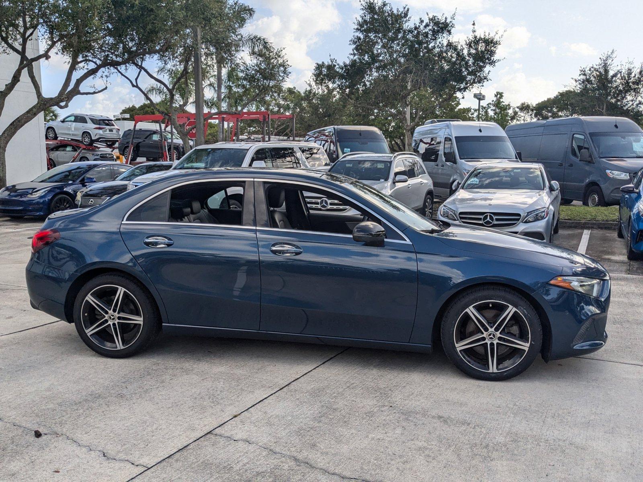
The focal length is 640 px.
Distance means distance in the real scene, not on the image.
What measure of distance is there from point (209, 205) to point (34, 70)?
23468mm

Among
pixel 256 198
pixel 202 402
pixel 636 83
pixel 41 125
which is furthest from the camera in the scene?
pixel 636 83

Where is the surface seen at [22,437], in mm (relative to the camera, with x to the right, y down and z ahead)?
(-1744, 1147, 3707)

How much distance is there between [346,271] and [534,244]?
1.53 metres

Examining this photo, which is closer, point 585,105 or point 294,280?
point 294,280

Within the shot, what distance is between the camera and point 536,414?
13.4 ft

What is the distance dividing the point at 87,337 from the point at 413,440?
288 centimetres

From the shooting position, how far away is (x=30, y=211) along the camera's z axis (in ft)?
52.0

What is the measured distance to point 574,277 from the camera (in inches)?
182

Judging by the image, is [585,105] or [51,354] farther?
[585,105]

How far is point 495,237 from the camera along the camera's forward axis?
5.08 metres

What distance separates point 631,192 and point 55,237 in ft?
29.7

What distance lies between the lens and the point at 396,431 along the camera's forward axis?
3797 mm

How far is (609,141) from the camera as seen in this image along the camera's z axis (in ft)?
56.4

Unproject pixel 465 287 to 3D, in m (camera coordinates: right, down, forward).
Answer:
(1.05, 0.34, 4.63)

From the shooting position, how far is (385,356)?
5227mm

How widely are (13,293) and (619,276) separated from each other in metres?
7.86

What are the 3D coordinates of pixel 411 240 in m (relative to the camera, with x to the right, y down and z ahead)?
(0.67, 0.00, 4.74)

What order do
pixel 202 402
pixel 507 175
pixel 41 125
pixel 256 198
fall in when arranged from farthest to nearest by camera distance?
pixel 41 125 → pixel 507 175 → pixel 256 198 → pixel 202 402

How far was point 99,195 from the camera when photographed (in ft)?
49.7

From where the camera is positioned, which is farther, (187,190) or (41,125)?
(41,125)

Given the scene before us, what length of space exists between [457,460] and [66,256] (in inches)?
137

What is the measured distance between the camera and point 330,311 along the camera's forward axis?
4.77 metres
